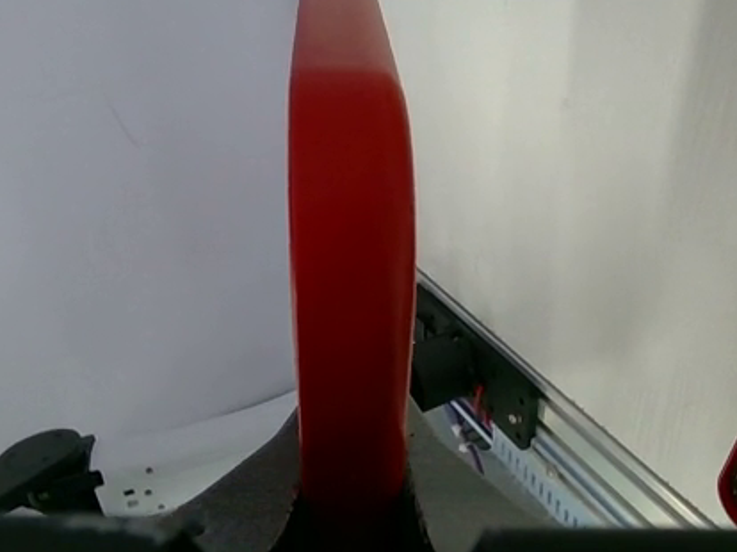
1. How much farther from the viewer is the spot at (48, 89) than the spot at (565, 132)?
23.0 cm
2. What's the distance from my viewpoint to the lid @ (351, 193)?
7.0 cm
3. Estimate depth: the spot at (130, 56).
69.5 cm
